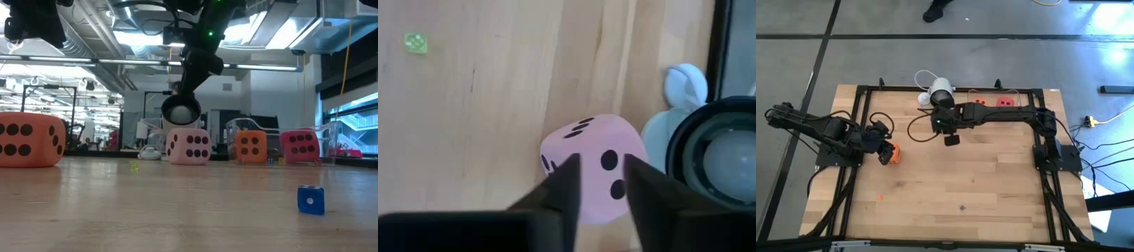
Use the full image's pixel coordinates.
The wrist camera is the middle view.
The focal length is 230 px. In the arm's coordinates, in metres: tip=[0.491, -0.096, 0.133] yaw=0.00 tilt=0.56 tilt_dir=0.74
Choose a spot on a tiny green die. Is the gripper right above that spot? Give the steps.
Tiny green die: pixel (416, 43)
Where the gripper would land: (535, 144)
Gap right in the image ≈ -0.106 m
Gap up in the image ≈ 0.091 m
Image right, in the arm's axes = (cos(yaw), sin(yaw)) = (cos(0.00), sin(0.00)) = (1.000, 0.000)
Image up, in the arm's axes = (-sin(yaw), cos(yaw)) = (0.000, 1.000)
Move = gap right * image right + gap up * image up = -0.106 * (1.000, 0.000) + 0.091 * (0.000, 1.000) = (-0.106, 0.091) m
Goal = tip + move = (0.491, -0.096) + (-0.106, 0.091) = (0.385, -0.005) m
Distance to move = sqrt((-0.106)^2 + 0.091^2) = 0.140 m
Lined up (within 0.02 m)? 0.140 >= 0.02, so no
